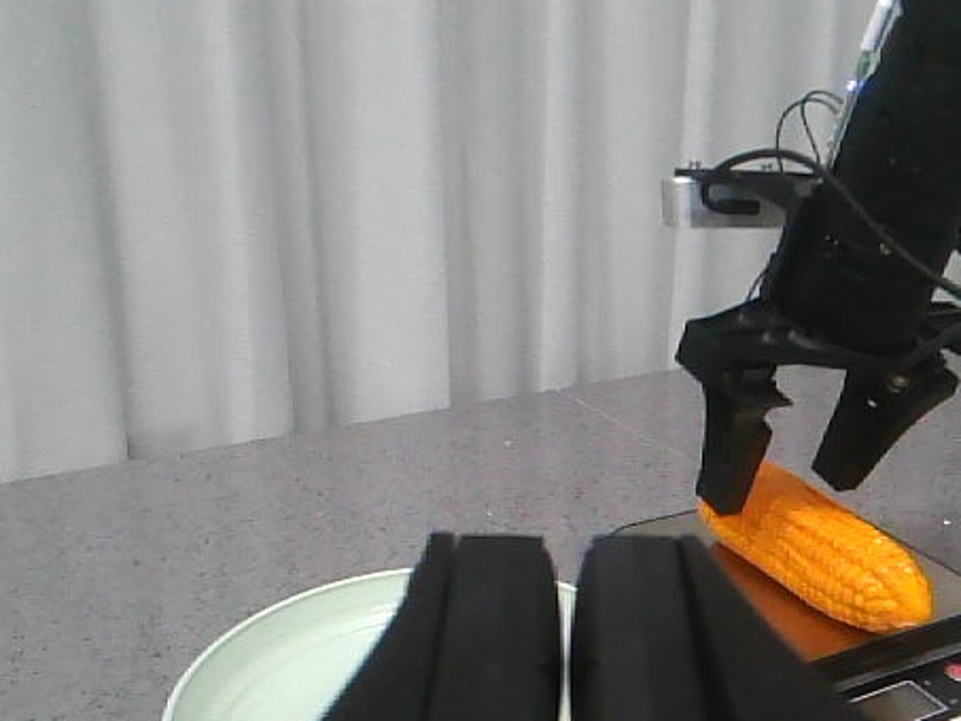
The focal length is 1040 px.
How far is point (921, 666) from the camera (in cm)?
43.4
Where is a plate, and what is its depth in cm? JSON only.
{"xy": [257, 690], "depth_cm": 44.5}
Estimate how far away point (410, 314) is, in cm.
80.2
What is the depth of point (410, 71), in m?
0.747
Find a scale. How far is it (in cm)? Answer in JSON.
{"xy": [959, 688], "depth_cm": 42.1}
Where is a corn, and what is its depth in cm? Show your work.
Pixel: (790, 531)
Edges: (794, 591), (848, 512)
Size in the image = √((848 − 794)² + (591 − 512)²) = 96 px
Physical size ≈ 4.2 cm
Distance from the camera = focal length × physical size / size in the image = 1040 × 4.2 / 96 = 45.5 cm
